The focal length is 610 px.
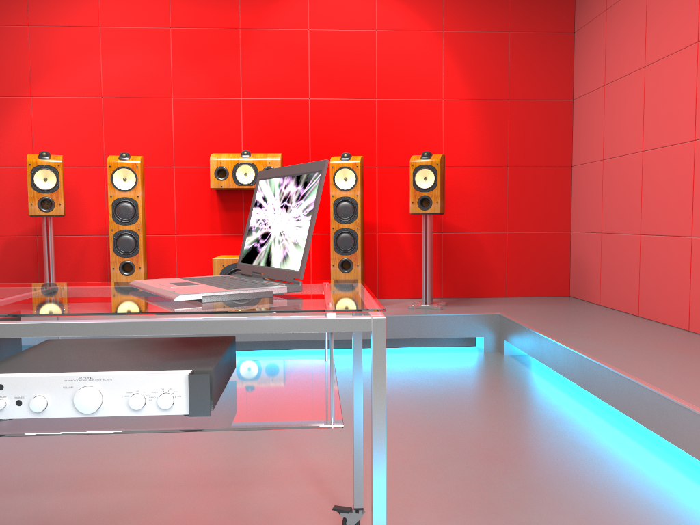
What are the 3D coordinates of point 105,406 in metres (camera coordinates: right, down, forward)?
(-0.44, 0.26, 1.09)

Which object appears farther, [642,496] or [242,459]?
[242,459]

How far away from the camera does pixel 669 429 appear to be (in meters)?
2.02

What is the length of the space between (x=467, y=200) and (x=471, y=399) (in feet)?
6.87

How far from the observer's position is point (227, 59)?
4.43 meters

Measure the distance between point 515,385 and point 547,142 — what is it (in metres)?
2.25

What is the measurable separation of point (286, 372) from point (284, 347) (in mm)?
2569

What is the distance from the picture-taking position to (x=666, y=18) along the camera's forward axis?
3389 mm

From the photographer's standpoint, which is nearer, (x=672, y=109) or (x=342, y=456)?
(x=342, y=456)

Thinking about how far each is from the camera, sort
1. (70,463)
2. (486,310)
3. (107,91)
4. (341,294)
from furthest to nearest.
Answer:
(107,91) > (486,310) > (70,463) > (341,294)

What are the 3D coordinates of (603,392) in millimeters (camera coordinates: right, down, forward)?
(1039, 534, 2487)

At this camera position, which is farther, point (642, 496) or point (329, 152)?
point (329, 152)

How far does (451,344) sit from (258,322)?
10.4 feet

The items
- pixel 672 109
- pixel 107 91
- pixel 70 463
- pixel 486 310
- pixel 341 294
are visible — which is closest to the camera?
pixel 341 294

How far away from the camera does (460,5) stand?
14.8ft

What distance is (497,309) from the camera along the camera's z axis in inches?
160

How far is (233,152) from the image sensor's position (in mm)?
4475

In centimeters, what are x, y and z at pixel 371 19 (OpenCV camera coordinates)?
(16, -179, 447)

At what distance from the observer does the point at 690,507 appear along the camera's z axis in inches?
70.0

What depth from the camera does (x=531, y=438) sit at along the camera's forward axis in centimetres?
235

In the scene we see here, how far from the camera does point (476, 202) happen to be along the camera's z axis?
4609 millimetres

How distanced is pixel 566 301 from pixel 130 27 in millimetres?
3737

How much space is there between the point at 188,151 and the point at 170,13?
0.99 m
